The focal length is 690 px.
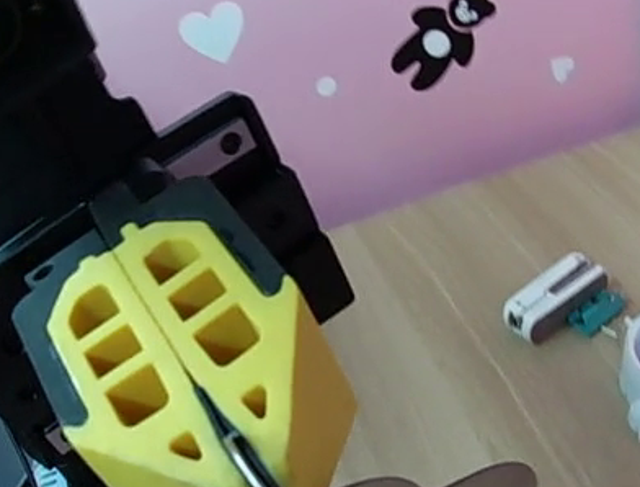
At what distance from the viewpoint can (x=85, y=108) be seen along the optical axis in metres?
0.162

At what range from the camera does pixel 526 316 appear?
0.565 metres

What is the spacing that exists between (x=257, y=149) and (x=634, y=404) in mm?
419

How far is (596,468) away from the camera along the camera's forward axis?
18.02 inches

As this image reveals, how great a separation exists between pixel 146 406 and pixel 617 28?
87.9cm

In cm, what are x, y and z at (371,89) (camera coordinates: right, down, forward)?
(6.0, -18.1, 79.0)

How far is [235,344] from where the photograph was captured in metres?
0.128

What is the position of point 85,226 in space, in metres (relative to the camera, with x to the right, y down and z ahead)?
(-0.057, -0.005, 0.161)

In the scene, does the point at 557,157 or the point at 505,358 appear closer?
the point at 505,358

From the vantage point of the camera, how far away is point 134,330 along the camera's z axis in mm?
128

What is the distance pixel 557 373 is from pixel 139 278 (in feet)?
1.558

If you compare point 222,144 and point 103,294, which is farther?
point 222,144

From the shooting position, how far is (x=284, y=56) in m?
0.749

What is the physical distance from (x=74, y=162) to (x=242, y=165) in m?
0.045

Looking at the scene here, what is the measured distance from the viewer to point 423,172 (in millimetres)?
858

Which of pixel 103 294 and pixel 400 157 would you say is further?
pixel 400 157

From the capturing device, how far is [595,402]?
1.654 ft
